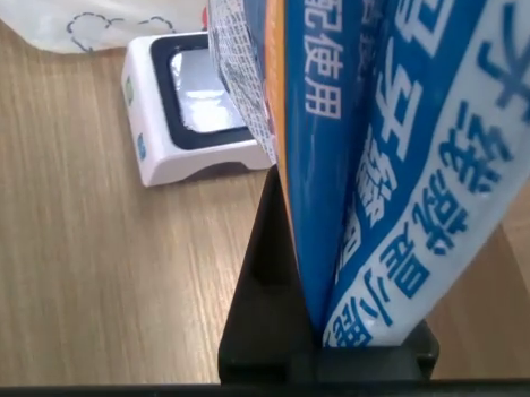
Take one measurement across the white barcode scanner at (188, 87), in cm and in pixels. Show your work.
Real size: about 10.4 cm
Opposite edges: (177, 35), (207, 177)
Size in the image = sqrt((207 - 177)^2 + (177 - 35)^2) = 145 px
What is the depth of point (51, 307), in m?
0.23
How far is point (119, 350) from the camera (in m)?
0.23
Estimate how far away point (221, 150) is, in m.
0.25
